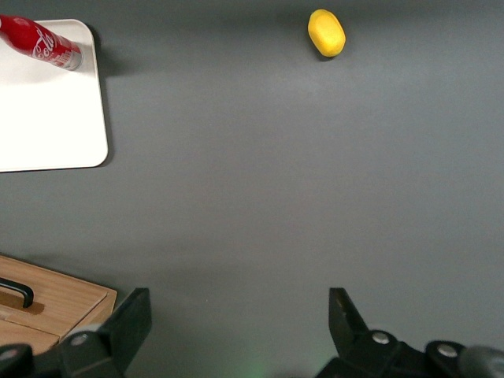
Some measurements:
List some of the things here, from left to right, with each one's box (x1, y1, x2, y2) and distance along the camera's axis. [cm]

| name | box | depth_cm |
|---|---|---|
| red coca-cola bottle | [0, 14, 83, 71] | 43.9 |
| white tray | [0, 20, 108, 172] | 58.2 |
| wooden drawer box | [0, 256, 117, 354] | 54.8 |
| yellow lemon | [308, 9, 346, 57] | 53.9 |

